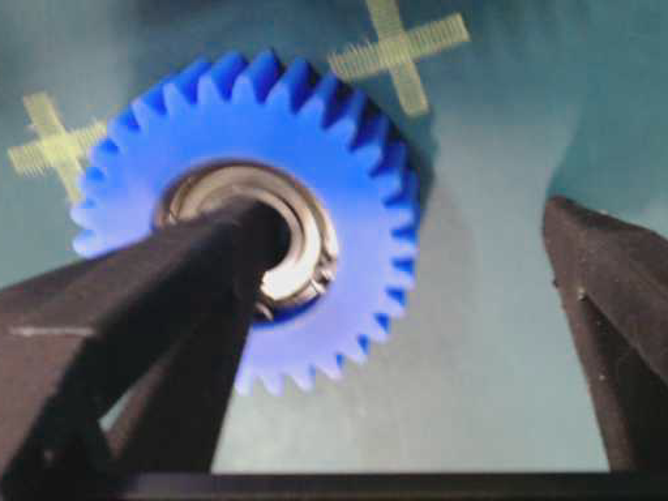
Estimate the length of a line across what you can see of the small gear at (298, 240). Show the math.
Real size ≈ 6.4 cm
Edges: (134, 99), (391, 320)
Size in the image = √((391 − 134)² + (320 − 99)²) = 339 px
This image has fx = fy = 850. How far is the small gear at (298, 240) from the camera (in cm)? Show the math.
Depth = focal length × real size ÷ size in the image = 850 × 6.4 ÷ 339 = 16.0 cm
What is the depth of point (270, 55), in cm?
15.5
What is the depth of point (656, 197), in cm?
16.3
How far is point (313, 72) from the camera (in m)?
0.157
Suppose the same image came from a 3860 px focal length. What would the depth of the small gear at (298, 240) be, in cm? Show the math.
Depth = focal length × real size ÷ size in the image = 3860 × 6.4 ÷ 339 = 72.9 cm
